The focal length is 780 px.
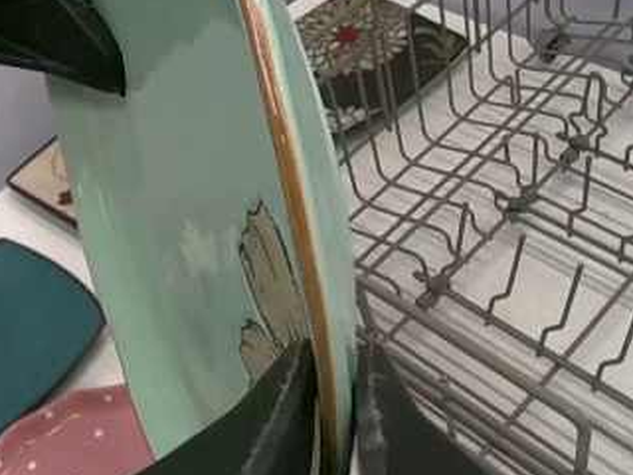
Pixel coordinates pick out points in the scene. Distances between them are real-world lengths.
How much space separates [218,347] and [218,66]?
0.08 m

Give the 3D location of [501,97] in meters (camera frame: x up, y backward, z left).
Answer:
(0.135, -0.746, -0.179)

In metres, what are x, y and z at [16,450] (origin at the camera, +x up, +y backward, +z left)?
(-0.157, -0.576, 0.220)

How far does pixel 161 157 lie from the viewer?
8.71 inches

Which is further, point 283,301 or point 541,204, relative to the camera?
point 541,204

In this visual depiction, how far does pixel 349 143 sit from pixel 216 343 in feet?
1.80

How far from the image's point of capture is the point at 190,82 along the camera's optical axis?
18.7 centimetres

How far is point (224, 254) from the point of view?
191mm

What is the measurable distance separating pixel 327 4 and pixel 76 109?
0.67 meters

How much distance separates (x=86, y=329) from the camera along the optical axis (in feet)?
2.08

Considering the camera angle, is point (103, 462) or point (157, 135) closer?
point (157, 135)

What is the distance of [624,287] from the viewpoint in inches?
21.83

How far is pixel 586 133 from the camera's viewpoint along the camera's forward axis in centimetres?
64.8

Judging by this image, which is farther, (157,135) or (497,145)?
(497,145)

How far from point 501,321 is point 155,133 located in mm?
396

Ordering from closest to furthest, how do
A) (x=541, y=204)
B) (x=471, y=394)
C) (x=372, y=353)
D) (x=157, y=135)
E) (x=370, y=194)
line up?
1. (x=372, y=353)
2. (x=157, y=135)
3. (x=471, y=394)
4. (x=541, y=204)
5. (x=370, y=194)

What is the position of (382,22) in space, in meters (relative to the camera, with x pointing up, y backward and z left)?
(0.233, -0.853, -0.073)

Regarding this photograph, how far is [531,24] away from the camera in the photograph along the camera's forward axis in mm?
800

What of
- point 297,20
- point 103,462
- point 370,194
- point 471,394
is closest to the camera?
point 471,394

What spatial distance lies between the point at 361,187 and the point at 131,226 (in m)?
0.47

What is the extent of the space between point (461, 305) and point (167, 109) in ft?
1.35

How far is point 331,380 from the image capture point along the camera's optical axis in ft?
0.38

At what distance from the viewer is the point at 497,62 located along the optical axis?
2.570 feet
